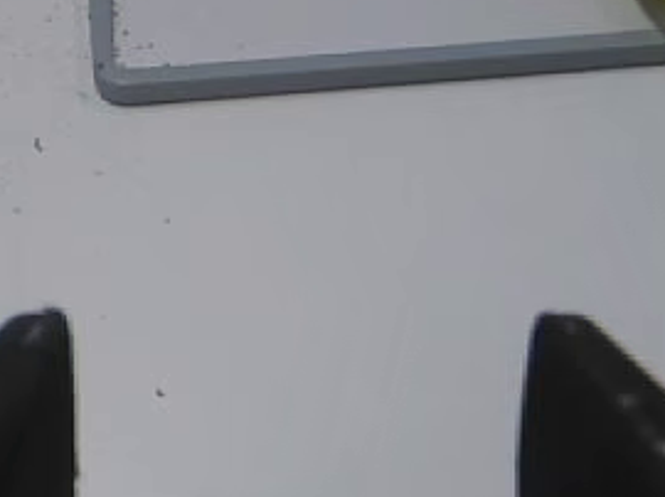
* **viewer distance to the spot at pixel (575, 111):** 42 centimeters
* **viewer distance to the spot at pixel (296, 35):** 43 centimeters
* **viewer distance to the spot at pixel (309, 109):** 41 centimeters
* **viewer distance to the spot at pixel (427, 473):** 35 centimeters
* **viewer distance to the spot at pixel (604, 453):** 10 centimeters
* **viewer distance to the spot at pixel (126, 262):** 38 centimeters
